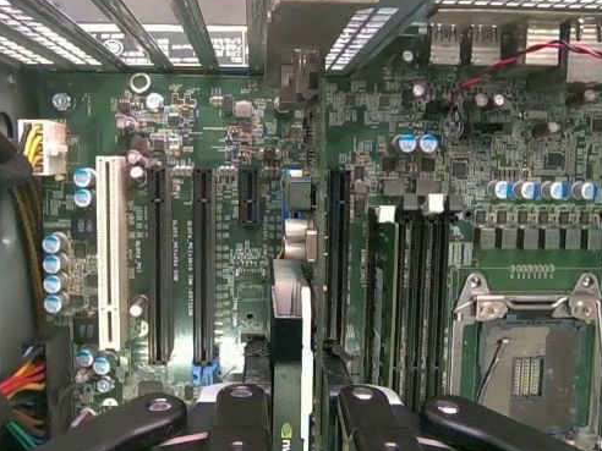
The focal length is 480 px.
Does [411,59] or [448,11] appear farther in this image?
[411,59]

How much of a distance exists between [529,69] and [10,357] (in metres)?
0.254

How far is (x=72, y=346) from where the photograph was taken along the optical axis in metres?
0.217

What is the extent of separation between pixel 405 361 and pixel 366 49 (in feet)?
0.479

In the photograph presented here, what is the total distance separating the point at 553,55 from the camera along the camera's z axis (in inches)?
7.83

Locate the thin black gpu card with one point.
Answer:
(290, 324)

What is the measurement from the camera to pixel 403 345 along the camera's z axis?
235mm

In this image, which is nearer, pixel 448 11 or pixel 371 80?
pixel 448 11

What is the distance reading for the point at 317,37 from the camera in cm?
14.4

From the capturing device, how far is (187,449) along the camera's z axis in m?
0.092

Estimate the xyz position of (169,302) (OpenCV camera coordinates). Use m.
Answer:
(-0.061, 0.036, 0.222)

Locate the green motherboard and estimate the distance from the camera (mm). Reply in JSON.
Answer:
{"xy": [248, 115], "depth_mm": 215}

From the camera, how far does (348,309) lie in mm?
232

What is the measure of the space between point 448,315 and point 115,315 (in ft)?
0.507

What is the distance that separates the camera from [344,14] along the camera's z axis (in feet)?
0.410

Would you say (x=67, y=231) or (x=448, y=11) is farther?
(x=67, y=231)

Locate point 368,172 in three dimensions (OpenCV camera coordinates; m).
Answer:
(0.031, -0.025, 0.226)

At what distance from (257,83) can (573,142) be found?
0.152m

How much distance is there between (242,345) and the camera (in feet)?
0.751
